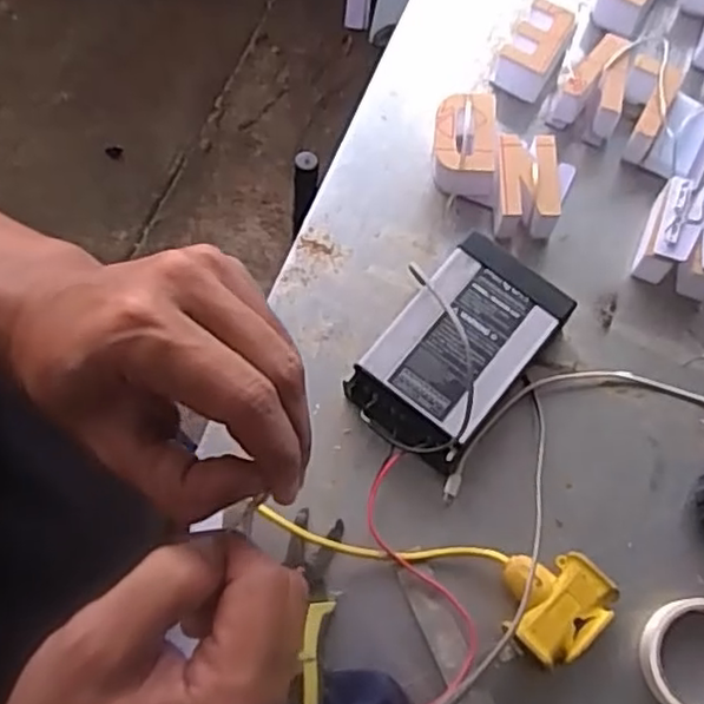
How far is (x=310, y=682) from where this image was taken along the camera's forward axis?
581 millimetres

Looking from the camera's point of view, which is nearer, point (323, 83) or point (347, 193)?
point (347, 193)

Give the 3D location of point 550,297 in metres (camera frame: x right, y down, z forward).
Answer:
(0.167, -0.046, 0.651)

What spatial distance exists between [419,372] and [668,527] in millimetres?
243

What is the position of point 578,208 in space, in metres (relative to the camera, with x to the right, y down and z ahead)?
(0.219, -0.139, 0.747)

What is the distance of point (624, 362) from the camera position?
683 millimetres

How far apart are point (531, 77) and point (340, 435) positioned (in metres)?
0.40

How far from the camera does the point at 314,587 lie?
604 millimetres

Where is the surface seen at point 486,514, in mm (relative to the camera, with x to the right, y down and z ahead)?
(109, 132, 624)

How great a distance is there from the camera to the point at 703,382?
68.3cm

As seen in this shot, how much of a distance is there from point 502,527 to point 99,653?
43.2cm

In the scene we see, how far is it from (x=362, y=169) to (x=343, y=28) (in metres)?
1.20

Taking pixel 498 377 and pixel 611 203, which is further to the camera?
pixel 611 203

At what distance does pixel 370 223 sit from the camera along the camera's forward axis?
2.400 feet

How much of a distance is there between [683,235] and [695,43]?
279 millimetres

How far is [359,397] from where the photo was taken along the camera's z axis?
640 millimetres

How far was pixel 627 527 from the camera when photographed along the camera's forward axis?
0.63 meters

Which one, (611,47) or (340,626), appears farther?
(611,47)

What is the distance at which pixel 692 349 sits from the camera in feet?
2.26

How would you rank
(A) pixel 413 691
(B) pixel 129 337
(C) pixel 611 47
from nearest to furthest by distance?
(B) pixel 129 337
(A) pixel 413 691
(C) pixel 611 47

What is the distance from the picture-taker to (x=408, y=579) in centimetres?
61.0

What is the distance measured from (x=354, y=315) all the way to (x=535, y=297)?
0.16 metres

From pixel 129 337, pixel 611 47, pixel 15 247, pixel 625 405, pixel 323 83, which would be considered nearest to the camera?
pixel 129 337
